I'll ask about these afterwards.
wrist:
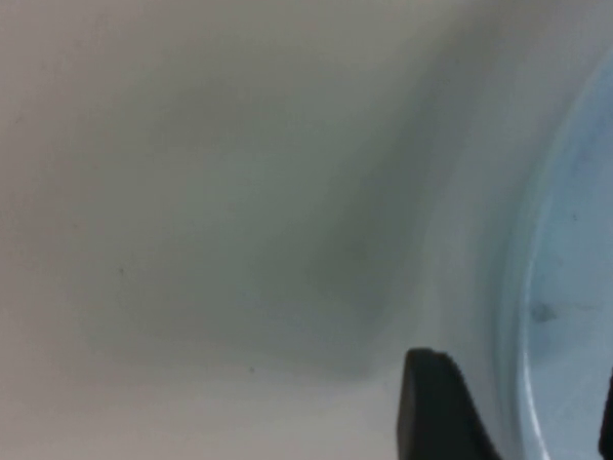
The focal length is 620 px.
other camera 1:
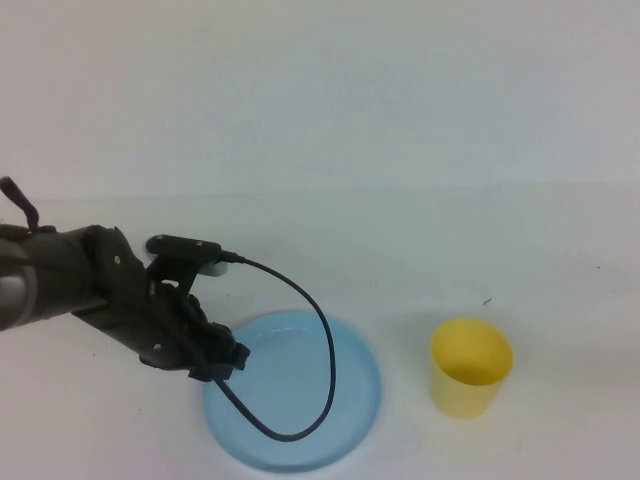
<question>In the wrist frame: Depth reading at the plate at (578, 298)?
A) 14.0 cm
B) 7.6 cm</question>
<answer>A</answer>
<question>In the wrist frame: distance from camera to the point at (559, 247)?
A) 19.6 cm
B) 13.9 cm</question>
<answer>B</answer>
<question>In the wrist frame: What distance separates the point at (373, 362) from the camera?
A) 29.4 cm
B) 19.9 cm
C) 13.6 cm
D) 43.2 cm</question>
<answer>C</answer>
